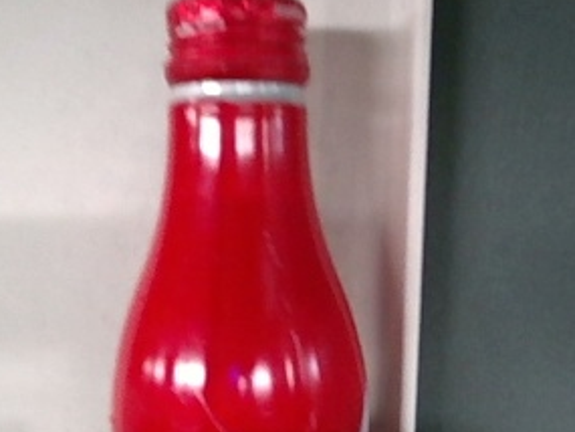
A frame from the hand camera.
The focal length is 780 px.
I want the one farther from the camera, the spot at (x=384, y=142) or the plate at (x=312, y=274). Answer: plate not visible
Any idea how far the spot at (x=420, y=116) is from the spot at (x=442, y=380)? (Unit: inches) Digits only. Answer: 2.5
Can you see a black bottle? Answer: no
From the spot at (x=416, y=176), how far is the spot at (x=196, y=245)? (Unit: inches) Digits only. Answer: 2.2
Give me the depth of the bottle at (x=245, y=398). (Unit: inches) Digits only. Answer: 5.9
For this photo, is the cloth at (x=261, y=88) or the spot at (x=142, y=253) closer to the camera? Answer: not in view
